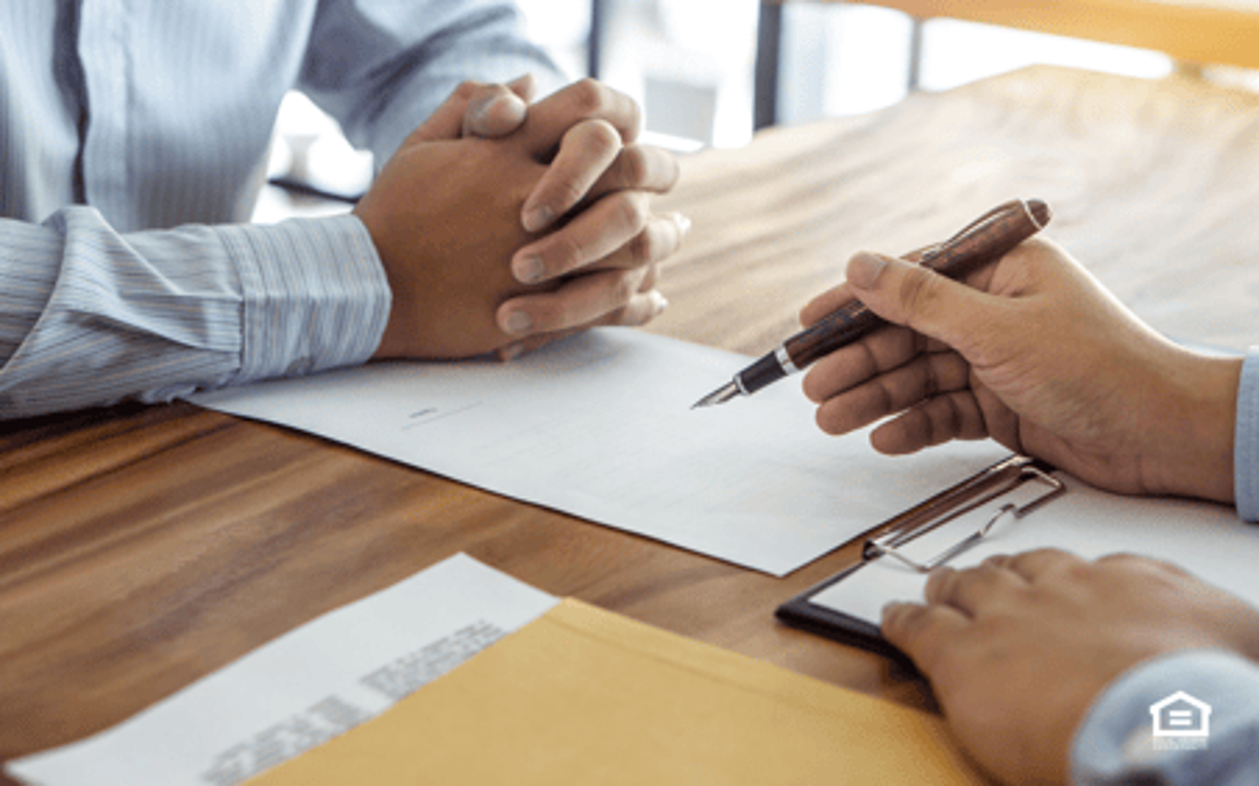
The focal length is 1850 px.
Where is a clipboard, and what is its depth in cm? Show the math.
Position in the image: (915, 530)
Edges: (800, 628), (1040, 461)
Size in pixels = √((1040 − 800)² + (628 − 461)²) = 292 px
True size ≈ 9.0 cm
Distance = focal length × true size / size in pixels = 1850 × 9.0 / 292 = 57.0 cm
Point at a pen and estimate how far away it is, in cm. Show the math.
Position in the image: (867, 321)
Edges: (692, 408), (1045, 204)
Size in pixels = √((1045 − 692)² + (408 − 204)²) = 408 px
True size ≈ 13.5 cm
Distance = focal length × true size / size in pixels = 1850 × 13.5 / 408 = 61.2 cm
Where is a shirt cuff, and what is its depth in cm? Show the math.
Position in the image: (307, 296)
Edges: (293, 374), (321, 218)
Size in pixels = √((321 − 293)² + (374 − 218)²) = 158 px
True size ≈ 5.8 cm
Distance = focal length × true size / size in pixels = 1850 × 5.8 / 158 = 67.9 cm
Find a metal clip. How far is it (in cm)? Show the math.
Position in the image: (970, 539)
Edges: (867, 558), (1059, 480)
Size in pixels = √((1059 − 867)² + (558 − 480)²) = 207 px
True size ≈ 6.2 cm
Distance = focal length × true size / size in pixels = 1850 × 6.2 / 207 = 55.4 cm
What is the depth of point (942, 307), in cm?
59.7
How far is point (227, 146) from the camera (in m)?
0.871
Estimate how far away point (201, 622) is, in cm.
50.8
